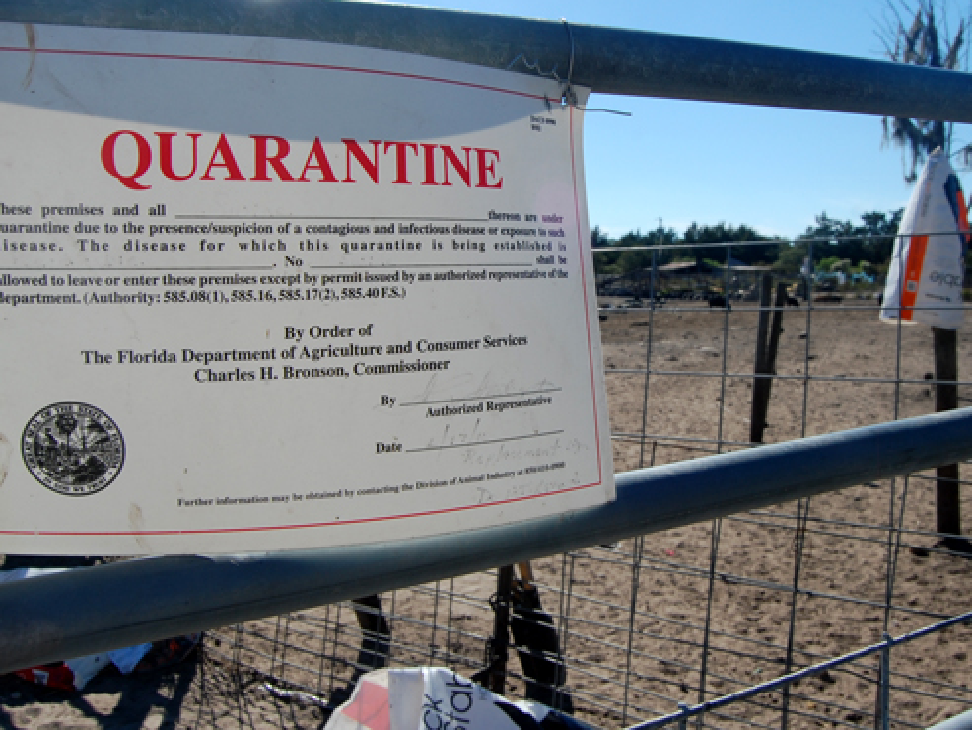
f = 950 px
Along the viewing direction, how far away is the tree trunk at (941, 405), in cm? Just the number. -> 432.2
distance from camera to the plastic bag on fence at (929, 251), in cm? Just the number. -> 400.6
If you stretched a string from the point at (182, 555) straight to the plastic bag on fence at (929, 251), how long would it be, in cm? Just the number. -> 367.3
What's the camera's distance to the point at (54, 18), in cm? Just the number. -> 83.6
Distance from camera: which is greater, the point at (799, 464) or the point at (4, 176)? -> point at (799, 464)
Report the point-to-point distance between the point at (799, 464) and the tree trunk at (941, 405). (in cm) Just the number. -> 360.5
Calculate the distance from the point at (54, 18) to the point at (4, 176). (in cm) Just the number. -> 14.5
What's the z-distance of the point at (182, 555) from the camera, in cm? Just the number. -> 85.8
